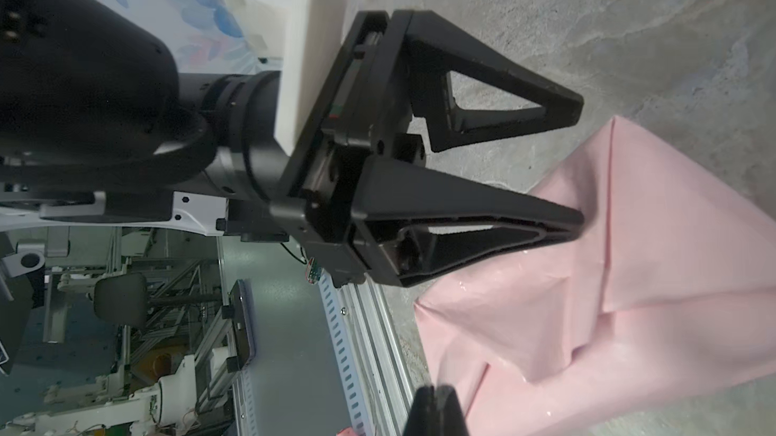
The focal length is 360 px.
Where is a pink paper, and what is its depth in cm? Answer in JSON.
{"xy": [688, 300], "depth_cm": 10.0}
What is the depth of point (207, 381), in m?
0.846
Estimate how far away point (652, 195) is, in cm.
11.2
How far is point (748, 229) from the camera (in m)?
0.093
